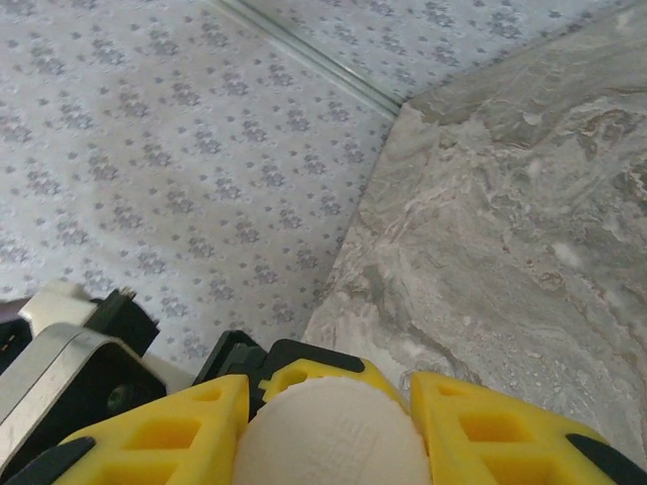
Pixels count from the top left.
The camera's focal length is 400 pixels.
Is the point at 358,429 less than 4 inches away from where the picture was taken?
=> Yes
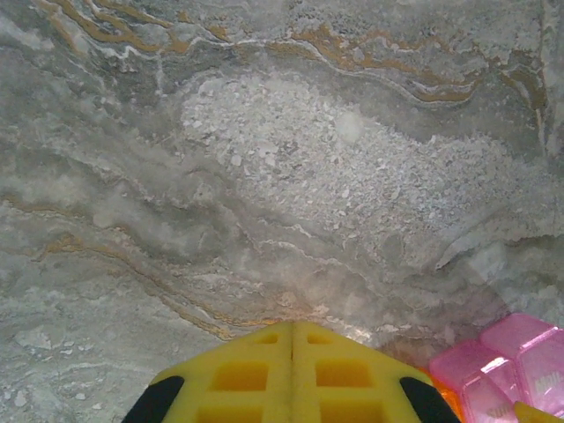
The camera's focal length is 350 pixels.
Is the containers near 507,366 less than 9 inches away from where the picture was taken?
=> Yes
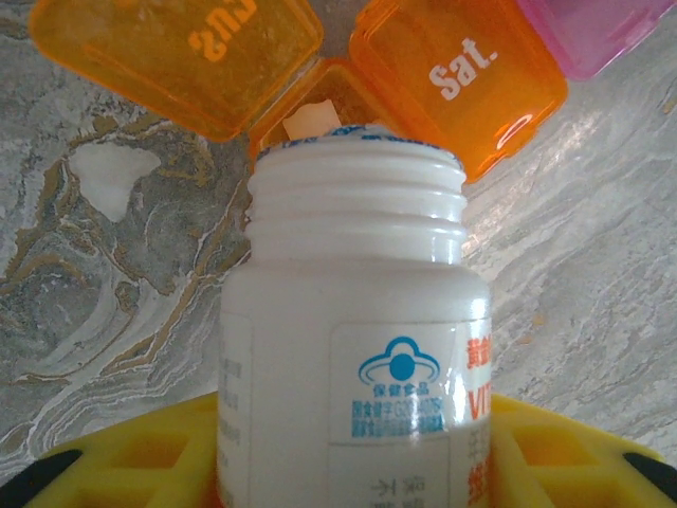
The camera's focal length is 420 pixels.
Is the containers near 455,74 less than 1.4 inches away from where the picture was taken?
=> No
